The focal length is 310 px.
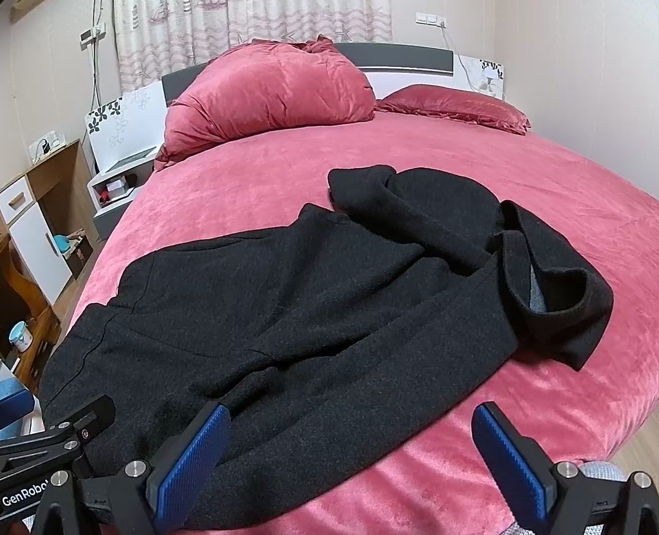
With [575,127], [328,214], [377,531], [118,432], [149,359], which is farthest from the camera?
[575,127]

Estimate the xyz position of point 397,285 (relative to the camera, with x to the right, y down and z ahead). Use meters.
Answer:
(0.073, 0.019, 0.323)

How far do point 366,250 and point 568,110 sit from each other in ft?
7.202

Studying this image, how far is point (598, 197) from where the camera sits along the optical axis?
57.1 centimetres

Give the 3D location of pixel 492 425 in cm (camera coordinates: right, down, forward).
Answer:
(5.2, 5.0, 8.0)

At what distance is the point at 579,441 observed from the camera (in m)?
0.159

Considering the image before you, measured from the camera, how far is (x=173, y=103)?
1.010 m

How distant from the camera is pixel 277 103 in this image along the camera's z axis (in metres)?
1.055

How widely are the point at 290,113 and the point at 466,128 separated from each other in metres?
0.701

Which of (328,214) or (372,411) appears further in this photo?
(328,214)

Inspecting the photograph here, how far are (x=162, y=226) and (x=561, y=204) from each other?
82.4cm

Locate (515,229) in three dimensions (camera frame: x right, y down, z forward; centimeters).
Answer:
(20.9, -5.0, 30.6)

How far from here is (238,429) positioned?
0.205 m

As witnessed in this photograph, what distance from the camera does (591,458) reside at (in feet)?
0.468

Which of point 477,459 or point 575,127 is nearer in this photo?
point 477,459

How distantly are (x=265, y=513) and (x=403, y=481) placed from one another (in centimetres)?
9.6

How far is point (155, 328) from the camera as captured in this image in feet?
0.951

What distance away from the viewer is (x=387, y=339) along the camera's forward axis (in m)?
0.255

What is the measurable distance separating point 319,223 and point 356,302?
0.139 m

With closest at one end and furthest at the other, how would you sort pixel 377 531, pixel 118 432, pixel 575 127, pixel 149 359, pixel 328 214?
pixel 377 531
pixel 118 432
pixel 149 359
pixel 328 214
pixel 575 127

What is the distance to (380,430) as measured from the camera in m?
0.188

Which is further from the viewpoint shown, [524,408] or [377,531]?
[524,408]

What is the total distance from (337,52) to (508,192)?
1.424 meters
